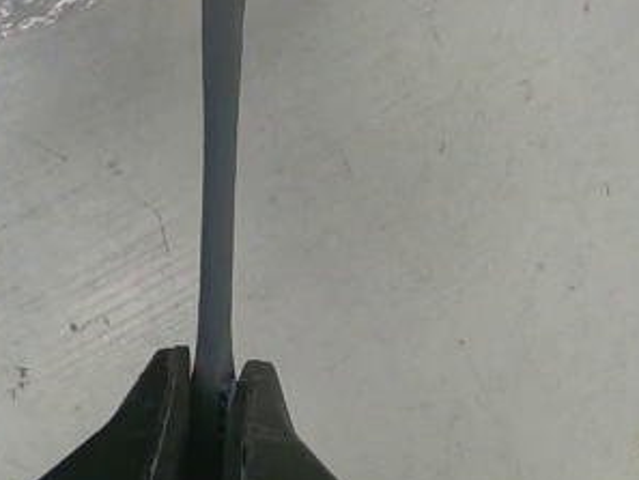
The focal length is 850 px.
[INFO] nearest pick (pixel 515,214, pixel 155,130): pixel 155,130
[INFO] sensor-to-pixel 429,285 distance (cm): 32.1
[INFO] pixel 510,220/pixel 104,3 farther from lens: pixel 510,220
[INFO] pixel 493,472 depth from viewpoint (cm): 35.2
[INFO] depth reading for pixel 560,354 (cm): 34.7
